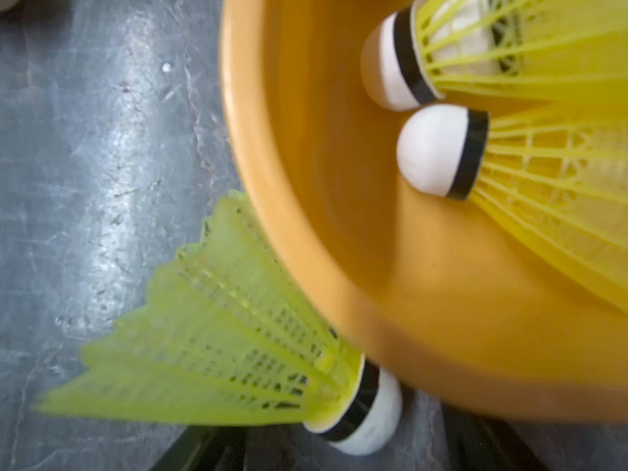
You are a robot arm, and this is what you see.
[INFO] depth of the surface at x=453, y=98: 8.9 centimeters
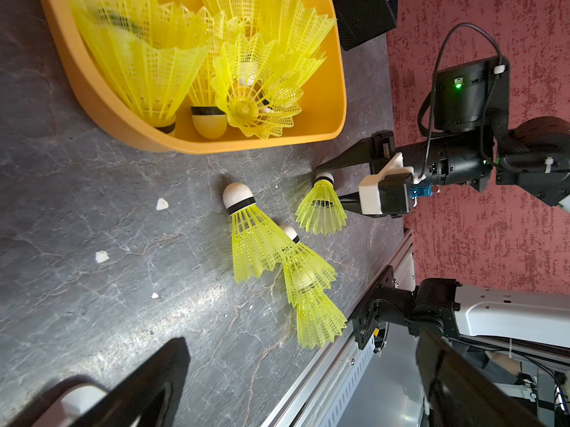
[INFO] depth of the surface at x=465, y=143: 27.2 centimeters
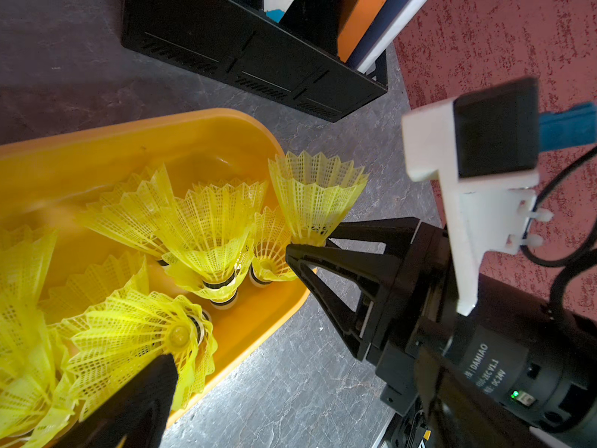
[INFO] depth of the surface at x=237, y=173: 25.8 centimeters
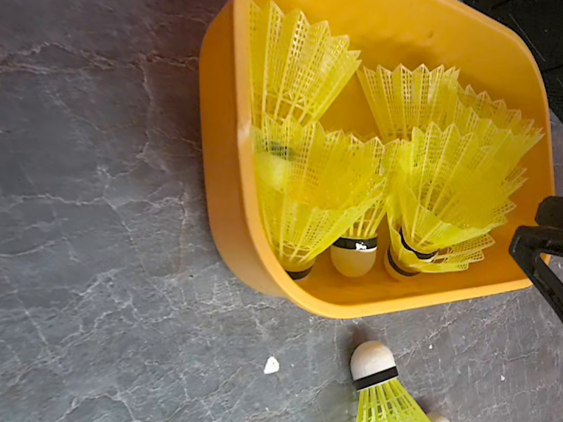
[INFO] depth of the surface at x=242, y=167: 20.6 centimeters
